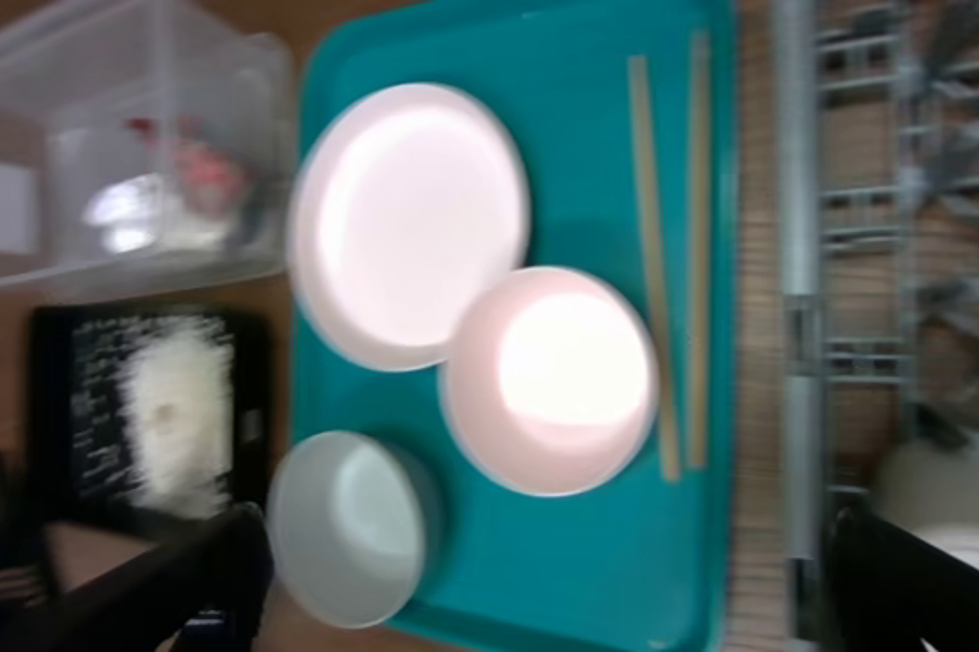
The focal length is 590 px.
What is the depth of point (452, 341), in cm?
32.6
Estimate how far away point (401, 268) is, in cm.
39.7
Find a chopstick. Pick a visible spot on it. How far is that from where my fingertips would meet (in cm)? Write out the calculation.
Where the fingertips would meet: at (544, 539), depth ~ 9.5 cm
Chopstick: at (637, 64), depth ~ 33.5 cm
Forward = object depth - fingertip depth = 33.5 - 9.5 = 24.0 cm
Right of the fingertips ~ 5.2 cm
Down from the fingertips ~ -18.3 cm
Total distance = sqrt(forward**2 + right**2 + down**2) = sqrt(24.0**2 + 5.2**2 + (-18.3)**2) = 30.6 cm
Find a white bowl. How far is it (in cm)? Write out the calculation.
Position in the image: (548, 370)
Edge pixels: (510, 486), (593, 277)
Apparent size = sqrt((593 - 510)**2 + (486 - 277)**2) = 225 px
Actual size ~ 12.0 cm
Distance from the camera = focal length * actual size / apparent size = 590 * 12.0 / 225 = 31.5 cm
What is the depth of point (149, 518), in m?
0.500
